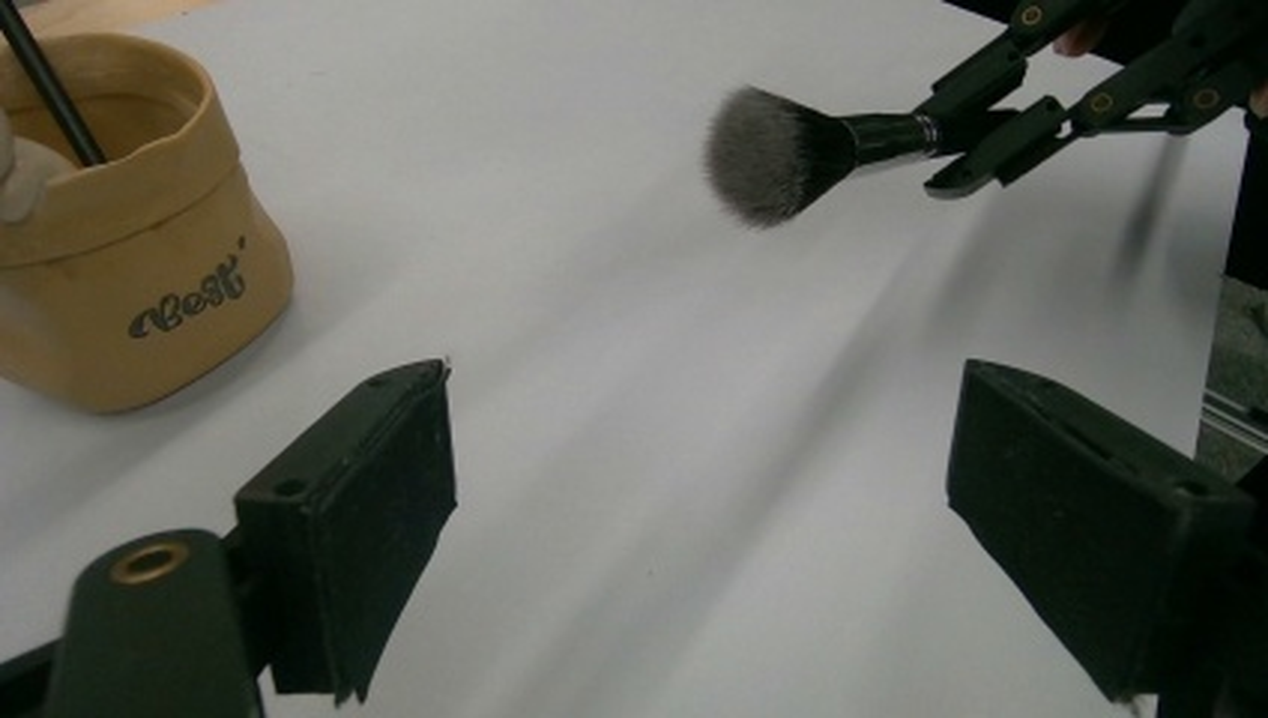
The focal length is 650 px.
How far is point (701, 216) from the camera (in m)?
0.288
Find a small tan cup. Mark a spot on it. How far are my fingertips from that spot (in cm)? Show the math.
Where the fingertips would meet: pixel (690, 402), depth: about 11.4 cm
Small tan cup: pixel (148, 279), depth: about 17.2 cm
Ahead = object depth - fingertip depth = 17.2 - 11.4 = 5.8 cm
Right of the fingertips: about -14.0 cm
Down from the fingertips: about -2.9 cm
Straight-line distance = sqrt(ahead^2 + right^2 + down^2) = sqrt(5.8^2 + (-14.0)^2 + (-2.9)^2) = 15.4 cm
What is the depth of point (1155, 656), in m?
0.064
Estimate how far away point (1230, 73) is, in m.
0.164
